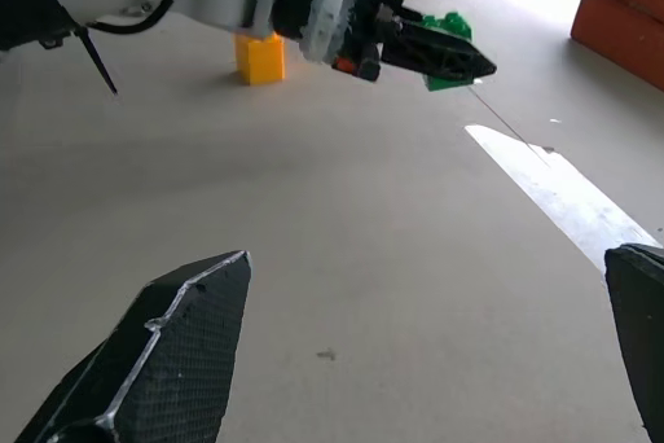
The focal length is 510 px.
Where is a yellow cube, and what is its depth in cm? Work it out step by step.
Pixel: (259, 57)
Edge pixels: (236, 60), (285, 58)
Size in pixels = √((285 - 236)² + (60 - 58)²) = 49 px
Real size ≈ 4.1 cm
Distance = focal length × real size / size in pixels = 510 × 4.1 / 49 = 42.7 cm
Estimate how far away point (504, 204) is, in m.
0.346
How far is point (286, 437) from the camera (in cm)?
21.2
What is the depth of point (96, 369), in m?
0.061
